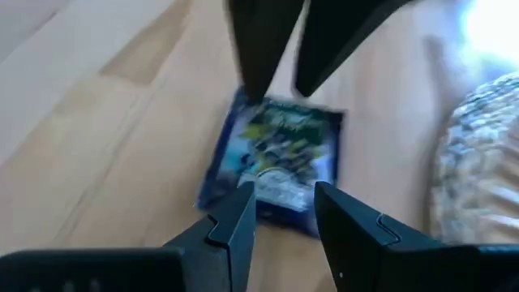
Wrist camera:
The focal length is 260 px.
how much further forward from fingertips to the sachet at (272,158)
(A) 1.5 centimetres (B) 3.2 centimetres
(B)
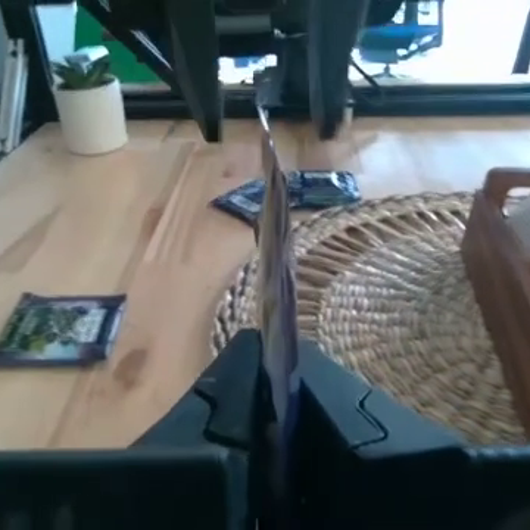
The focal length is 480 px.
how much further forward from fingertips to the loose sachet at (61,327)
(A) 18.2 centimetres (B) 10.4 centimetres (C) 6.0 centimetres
(A)
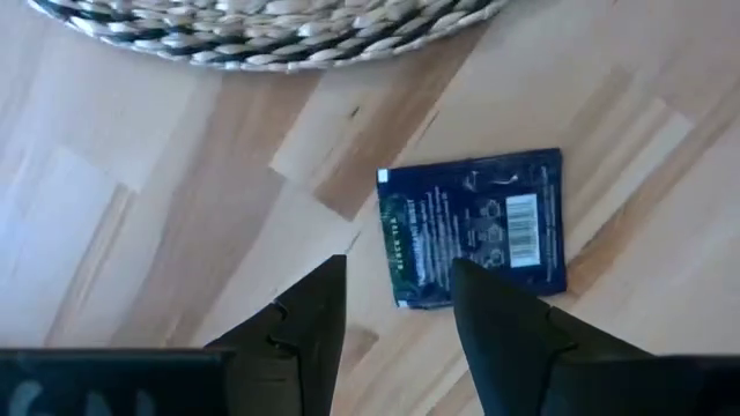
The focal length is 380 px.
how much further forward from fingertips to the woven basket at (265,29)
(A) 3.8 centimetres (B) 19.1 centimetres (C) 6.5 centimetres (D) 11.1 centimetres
(C)
